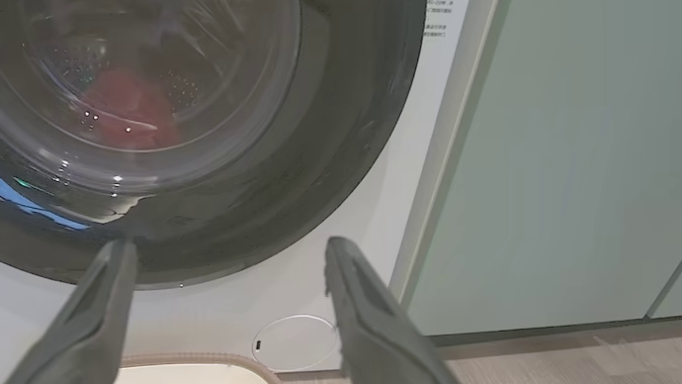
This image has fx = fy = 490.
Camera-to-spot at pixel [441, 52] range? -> 46.4 cm
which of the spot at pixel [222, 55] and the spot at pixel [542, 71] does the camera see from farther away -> The spot at pixel [542, 71]
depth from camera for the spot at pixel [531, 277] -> 69.4 cm
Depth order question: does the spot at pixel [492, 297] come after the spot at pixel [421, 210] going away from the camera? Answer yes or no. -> Yes
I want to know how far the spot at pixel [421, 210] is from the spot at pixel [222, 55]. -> 29.4 cm
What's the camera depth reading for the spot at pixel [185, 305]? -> 54.8 cm
